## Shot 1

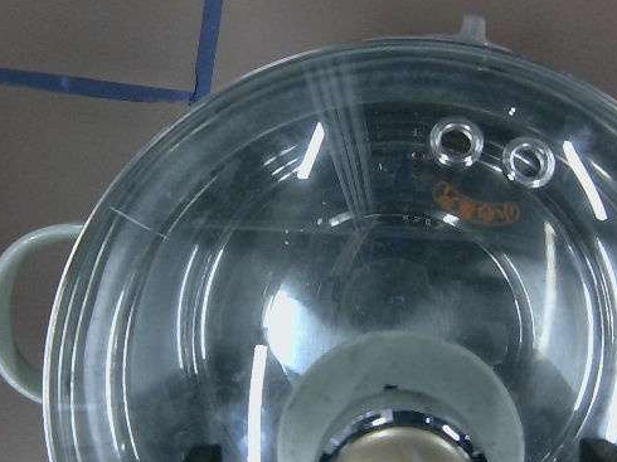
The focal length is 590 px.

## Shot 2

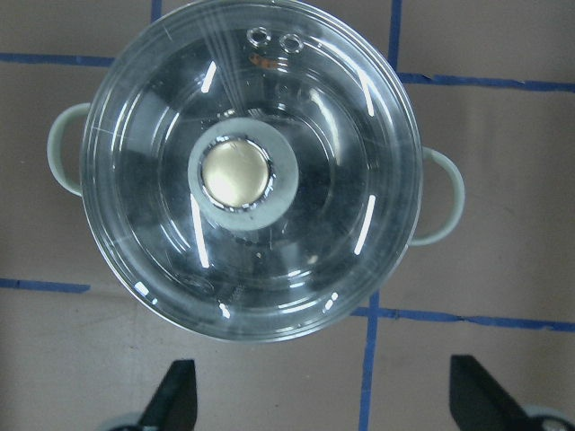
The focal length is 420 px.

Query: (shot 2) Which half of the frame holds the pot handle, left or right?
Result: left
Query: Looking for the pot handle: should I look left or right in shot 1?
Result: left
